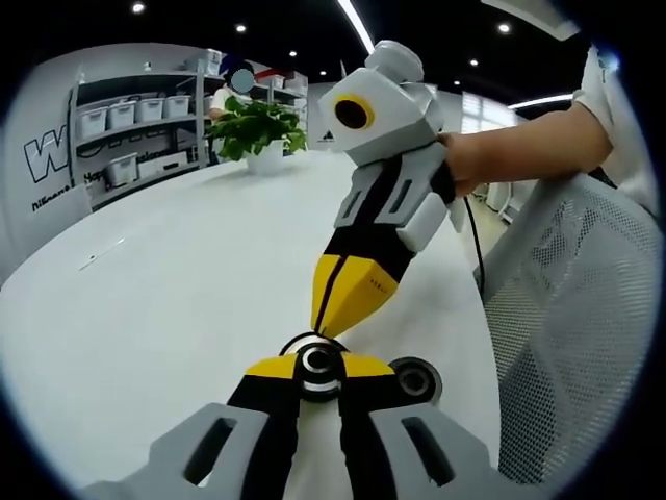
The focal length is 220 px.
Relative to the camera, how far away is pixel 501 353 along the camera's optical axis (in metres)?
0.147

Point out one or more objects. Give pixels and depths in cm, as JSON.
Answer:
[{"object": "metal wheel", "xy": [319, 376], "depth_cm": 11.5}]

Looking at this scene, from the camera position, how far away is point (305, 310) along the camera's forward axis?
0.188 m

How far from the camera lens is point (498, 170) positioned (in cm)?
15.2

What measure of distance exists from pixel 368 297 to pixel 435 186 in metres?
0.074

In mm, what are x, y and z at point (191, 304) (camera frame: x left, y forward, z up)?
(134, 182, -49)

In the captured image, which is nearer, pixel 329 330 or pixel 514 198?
pixel 329 330

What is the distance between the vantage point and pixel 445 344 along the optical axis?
154mm

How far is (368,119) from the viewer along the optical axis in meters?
0.120

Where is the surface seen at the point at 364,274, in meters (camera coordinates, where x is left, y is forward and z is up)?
(-0.018, 0.109, -0.010)

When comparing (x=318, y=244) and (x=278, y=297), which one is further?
(x=318, y=244)

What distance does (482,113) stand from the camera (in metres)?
3.645

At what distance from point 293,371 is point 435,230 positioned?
0.336 ft

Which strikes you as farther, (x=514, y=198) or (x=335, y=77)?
(x=335, y=77)

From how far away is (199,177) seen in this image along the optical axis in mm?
790

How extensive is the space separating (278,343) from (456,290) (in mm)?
192

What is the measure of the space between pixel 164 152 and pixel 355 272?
9.895ft

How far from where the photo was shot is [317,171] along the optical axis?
2.525ft
